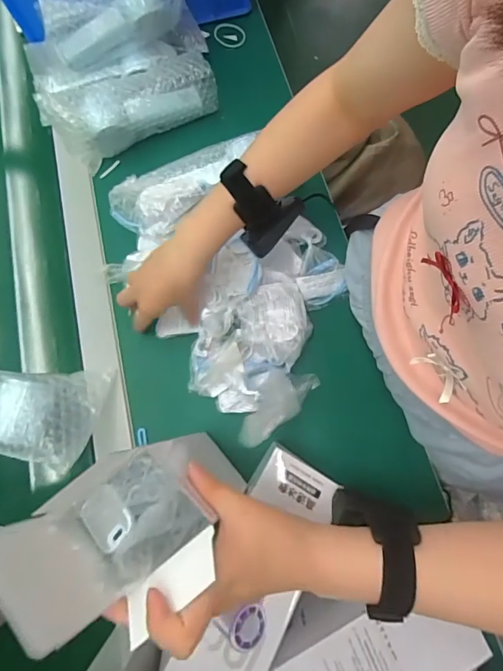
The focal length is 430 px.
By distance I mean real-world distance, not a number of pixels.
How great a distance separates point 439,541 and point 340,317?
0.26 m

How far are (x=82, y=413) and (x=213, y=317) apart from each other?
6.23 inches

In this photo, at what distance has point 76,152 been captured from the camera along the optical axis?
1.685 ft

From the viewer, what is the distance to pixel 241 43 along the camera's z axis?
22.63 inches

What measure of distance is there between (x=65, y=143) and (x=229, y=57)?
287 mm

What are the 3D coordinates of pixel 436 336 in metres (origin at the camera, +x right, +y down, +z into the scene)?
(0.128, -0.003, 0.297)

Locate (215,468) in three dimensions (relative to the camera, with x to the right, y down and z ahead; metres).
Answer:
(-0.035, 0.125, 0.477)

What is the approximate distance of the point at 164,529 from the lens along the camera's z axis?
0.34m

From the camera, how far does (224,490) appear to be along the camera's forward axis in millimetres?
346

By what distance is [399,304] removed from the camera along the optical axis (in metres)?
0.33

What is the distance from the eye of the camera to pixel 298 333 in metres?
0.47

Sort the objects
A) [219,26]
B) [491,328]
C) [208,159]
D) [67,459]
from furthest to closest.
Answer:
[219,26]
[208,159]
[67,459]
[491,328]

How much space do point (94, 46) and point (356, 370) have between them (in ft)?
1.71

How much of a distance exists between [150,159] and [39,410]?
0.37 metres

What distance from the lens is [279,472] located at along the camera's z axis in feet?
1.39

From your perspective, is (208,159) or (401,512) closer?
(401,512)

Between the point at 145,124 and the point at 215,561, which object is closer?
the point at 215,561

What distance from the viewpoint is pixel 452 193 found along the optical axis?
0.20 metres

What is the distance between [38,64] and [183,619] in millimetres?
621

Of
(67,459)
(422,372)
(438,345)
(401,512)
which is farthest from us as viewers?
(67,459)

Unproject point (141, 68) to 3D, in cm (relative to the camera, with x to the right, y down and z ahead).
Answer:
(-14.3, -34.5, 49.4)

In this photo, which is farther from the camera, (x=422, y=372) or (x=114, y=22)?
(x=114, y=22)

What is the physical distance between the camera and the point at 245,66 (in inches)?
23.94
